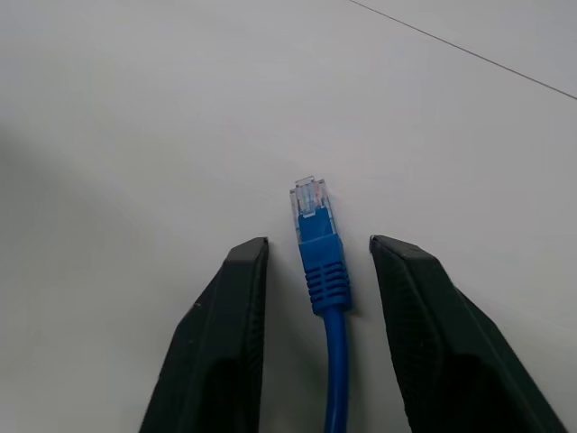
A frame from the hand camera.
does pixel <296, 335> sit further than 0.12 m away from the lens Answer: no
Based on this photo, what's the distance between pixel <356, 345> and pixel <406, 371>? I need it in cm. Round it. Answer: 2 cm
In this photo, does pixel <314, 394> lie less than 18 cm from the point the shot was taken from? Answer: yes
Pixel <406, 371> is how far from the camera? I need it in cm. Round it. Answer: 7 cm
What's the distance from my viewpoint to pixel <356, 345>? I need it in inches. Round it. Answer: 4 in
